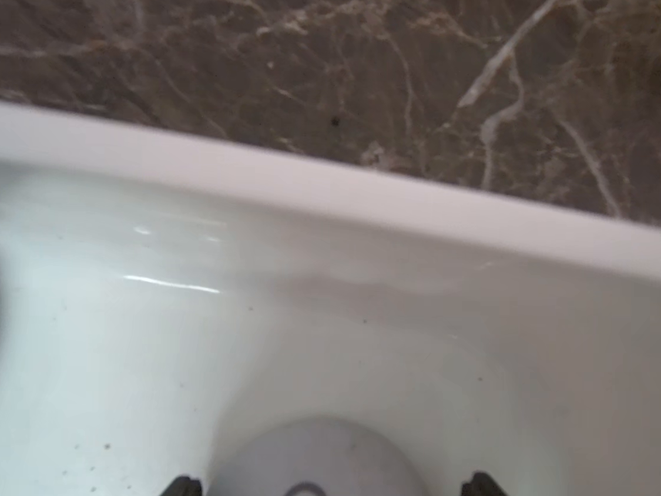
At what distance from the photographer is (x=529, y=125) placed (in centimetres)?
11.9

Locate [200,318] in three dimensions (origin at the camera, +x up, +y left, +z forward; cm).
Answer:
(-1.8, 3.5, 10.5)

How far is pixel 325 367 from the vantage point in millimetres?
107

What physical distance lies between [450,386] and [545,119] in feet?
0.26

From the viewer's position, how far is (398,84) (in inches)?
4.59

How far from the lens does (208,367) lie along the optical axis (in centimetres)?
10.5

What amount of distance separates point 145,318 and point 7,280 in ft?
0.12

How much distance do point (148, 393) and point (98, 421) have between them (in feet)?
0.05

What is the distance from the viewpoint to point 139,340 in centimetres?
10.4

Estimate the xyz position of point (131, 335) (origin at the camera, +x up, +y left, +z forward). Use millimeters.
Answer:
(-22, 53, 104)

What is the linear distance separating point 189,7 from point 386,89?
5.9cm

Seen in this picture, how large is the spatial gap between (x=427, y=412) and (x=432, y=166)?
0.07 meters

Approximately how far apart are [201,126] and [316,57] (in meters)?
0.04

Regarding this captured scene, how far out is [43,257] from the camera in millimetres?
103

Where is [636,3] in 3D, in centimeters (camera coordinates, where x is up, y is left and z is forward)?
(6.7, -9.1, 12.3)

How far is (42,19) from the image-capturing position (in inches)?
4.35

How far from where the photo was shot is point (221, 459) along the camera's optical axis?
0.337 feet

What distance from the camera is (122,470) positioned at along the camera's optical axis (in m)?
0.10

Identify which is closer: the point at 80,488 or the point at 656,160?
the point at 80,488
